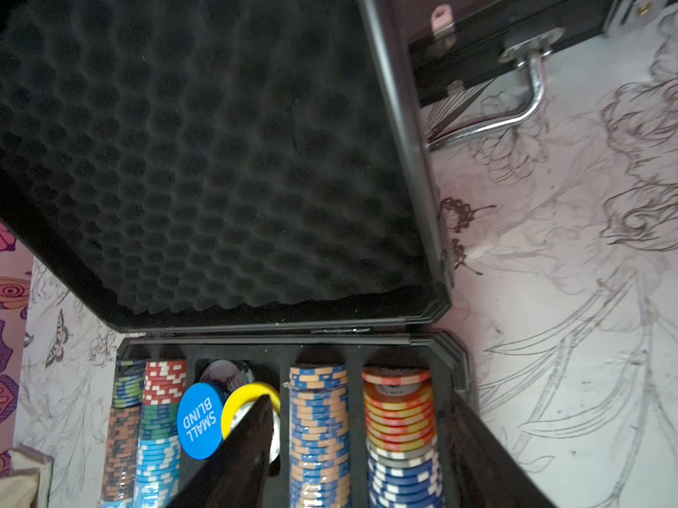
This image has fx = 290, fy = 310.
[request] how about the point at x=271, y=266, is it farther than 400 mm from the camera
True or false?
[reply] false
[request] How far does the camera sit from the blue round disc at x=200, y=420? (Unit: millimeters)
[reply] About 228 mm.
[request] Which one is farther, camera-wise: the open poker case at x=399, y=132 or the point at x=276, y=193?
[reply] the point at x=276, y=193
